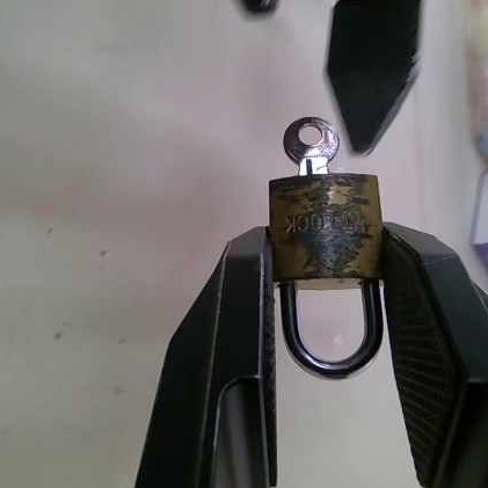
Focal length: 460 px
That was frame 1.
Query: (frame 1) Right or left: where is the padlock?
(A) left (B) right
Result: B
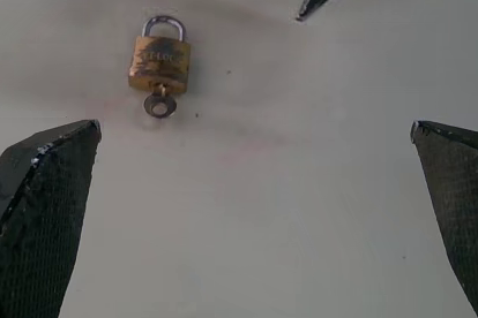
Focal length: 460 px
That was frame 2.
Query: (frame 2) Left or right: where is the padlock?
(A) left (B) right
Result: A
